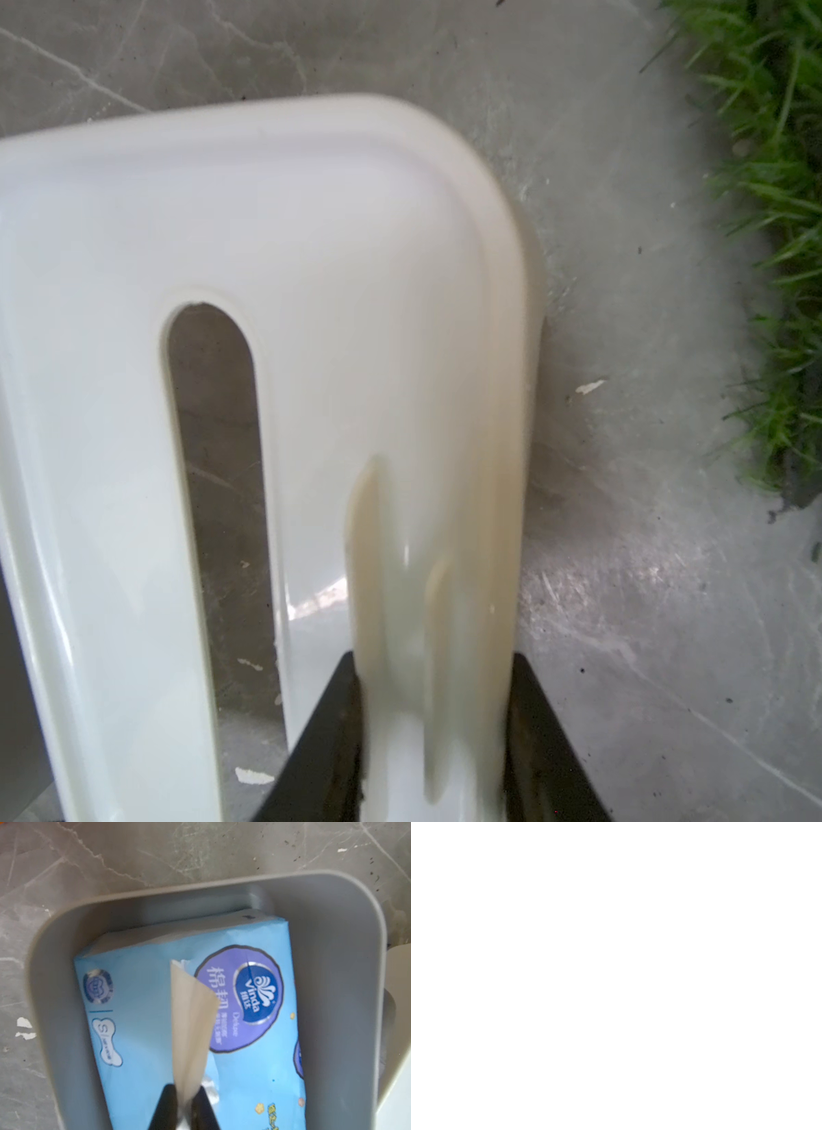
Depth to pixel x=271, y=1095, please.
5.5 inches, roughly.
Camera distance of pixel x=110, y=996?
Roughly 4.4 inches from the viewpoint.
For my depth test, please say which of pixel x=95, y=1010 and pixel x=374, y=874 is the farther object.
Pixel x=374, y=874, by depth.
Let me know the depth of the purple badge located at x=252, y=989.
It's 4.8 inches away.
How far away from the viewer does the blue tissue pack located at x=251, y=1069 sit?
5.2 inches, roughly.
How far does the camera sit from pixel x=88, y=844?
Around 5.7 inches.
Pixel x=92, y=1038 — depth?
I'd say 4.6 inches.
